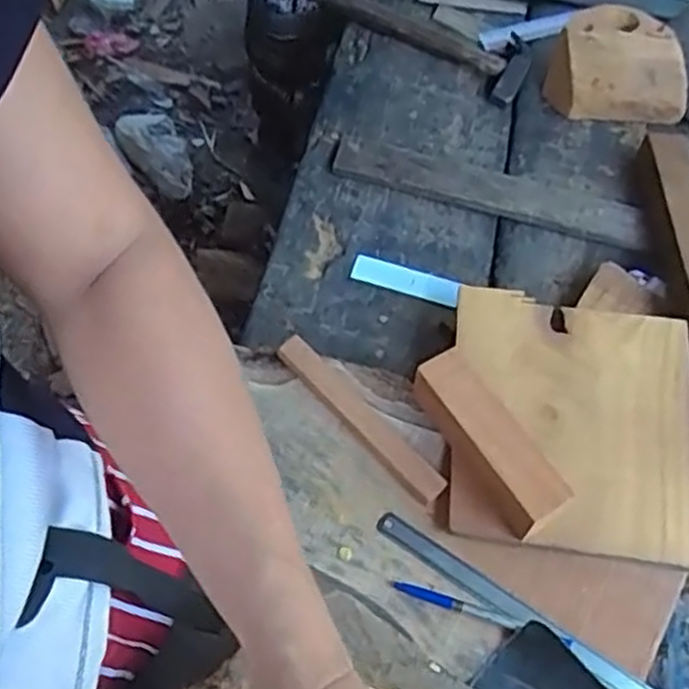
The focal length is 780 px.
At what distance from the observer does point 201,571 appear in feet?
1.018

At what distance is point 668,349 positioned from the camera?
705 millimetres

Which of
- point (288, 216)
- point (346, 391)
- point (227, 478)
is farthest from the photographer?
point (288, 216)

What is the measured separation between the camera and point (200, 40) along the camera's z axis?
5.700 feet

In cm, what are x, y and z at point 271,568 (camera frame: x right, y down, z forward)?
(-2.7, 8.2, 28.1)

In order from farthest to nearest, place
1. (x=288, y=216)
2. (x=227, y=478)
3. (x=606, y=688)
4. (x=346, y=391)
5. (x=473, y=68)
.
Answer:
1. (x=473, y=68)
2. (x=288, y=216)
3. (x=346, y=391)
4. (x=606, y=688)
5. (x=227, y=478)

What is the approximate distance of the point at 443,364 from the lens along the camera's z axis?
62.9cm

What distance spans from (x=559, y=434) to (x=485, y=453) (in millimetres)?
101

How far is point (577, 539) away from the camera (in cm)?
61.2

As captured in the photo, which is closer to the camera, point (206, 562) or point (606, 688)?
point (206, 562)

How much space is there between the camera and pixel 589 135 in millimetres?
911

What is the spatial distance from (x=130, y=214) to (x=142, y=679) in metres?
0.308

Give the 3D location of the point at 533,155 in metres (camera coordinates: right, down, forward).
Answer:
(0.214, -0.213, 0.884)

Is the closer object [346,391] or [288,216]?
[346,391]

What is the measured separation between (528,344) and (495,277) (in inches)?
5.17

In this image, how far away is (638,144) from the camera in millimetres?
914

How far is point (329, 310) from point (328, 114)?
25.2cm

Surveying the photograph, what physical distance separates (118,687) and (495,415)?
1.080ft

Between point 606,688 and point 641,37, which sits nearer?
point 606,688

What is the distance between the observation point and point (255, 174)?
1.590 meters

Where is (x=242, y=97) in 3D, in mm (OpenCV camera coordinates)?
(-219, -531, 1691)

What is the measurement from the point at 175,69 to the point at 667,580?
1472mm

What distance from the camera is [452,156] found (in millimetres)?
886
